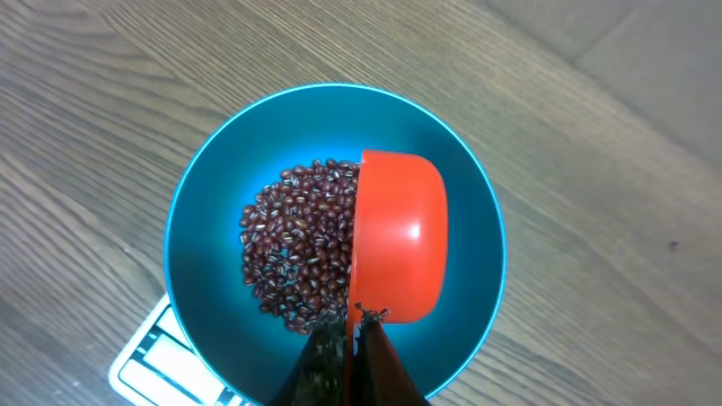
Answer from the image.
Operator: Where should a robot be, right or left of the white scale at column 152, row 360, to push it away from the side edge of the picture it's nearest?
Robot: Left.
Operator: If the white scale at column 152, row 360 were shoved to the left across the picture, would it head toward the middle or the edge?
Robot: The edge.
